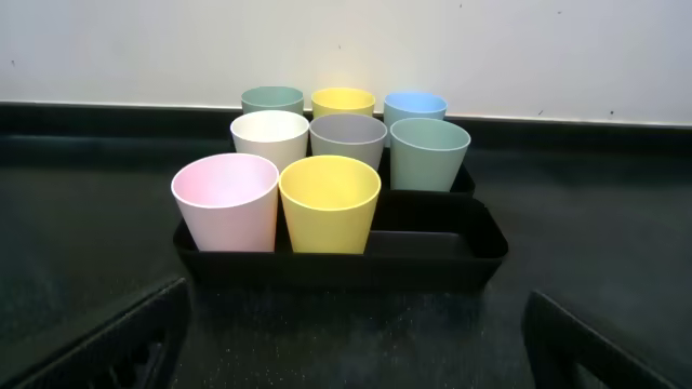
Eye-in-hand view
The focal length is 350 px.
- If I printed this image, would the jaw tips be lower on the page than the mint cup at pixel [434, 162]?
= yep
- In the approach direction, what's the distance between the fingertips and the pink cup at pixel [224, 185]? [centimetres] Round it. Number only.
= 19
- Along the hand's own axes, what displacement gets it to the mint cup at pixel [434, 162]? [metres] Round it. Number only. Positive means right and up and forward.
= (0.07, -0.04, 0.24)
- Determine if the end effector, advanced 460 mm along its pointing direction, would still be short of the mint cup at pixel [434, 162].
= nope
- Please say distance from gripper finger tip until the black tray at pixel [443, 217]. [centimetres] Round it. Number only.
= 25
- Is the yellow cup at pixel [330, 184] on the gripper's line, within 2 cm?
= nope
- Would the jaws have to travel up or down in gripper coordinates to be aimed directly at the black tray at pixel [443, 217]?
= down
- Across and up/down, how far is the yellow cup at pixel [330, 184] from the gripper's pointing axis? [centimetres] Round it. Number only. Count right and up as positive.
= (-2, -5)
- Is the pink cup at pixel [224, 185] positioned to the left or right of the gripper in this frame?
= left
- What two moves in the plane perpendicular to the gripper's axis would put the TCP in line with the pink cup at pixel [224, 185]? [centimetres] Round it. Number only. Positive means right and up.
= (-11, -5)
